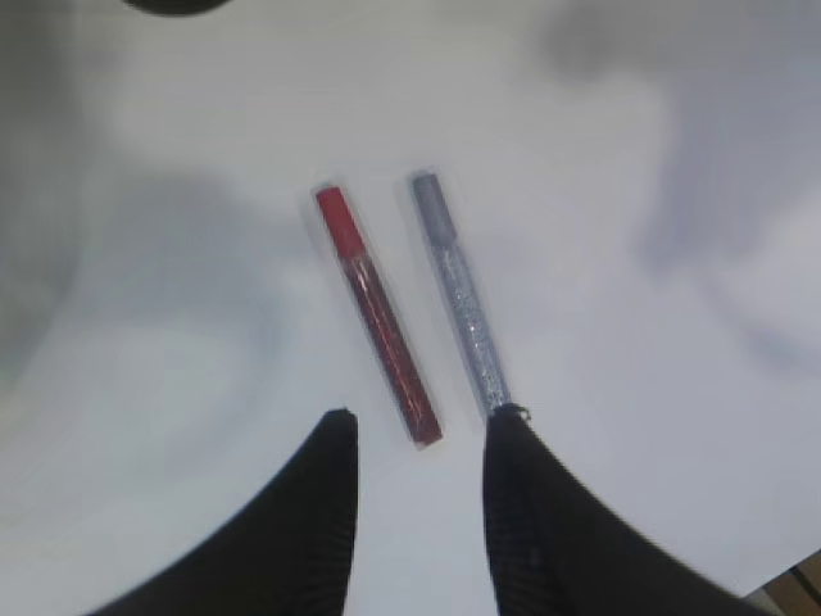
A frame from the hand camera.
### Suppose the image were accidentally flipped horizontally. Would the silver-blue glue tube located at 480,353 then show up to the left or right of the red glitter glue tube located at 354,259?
Left

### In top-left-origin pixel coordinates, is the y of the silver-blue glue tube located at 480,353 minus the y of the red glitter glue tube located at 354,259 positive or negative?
Positive

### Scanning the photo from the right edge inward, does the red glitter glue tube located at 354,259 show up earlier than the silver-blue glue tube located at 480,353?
No

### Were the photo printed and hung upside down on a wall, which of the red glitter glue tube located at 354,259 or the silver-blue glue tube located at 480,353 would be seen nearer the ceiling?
The silver-blue glue tube

